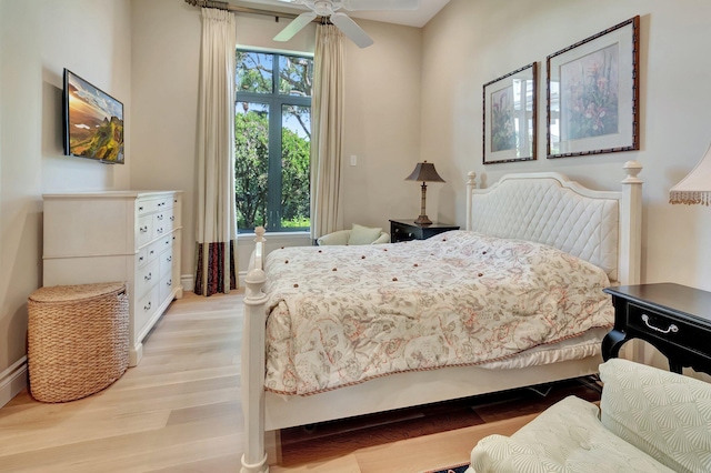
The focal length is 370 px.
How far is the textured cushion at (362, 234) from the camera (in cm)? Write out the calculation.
Opposite edges: (349, 233), (381, 233)
True size ≈ 33.9 cm
Size in pixels = 381 - 349 = 32 px
Depth = focal length · true size / size in pixels = 370 · 33.9 / 32 = 392.0 cm
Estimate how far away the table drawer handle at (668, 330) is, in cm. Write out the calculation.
Opposite edges: (641, 317), (678, 330)
True size ≈ 16.2 cm
Size in pixels = √((678 - 641)² + (330 - 317)²) = 39 px
Depth = focal length · true size / size in pixels = 370 · 16.2 / 39 = 153.7 cm
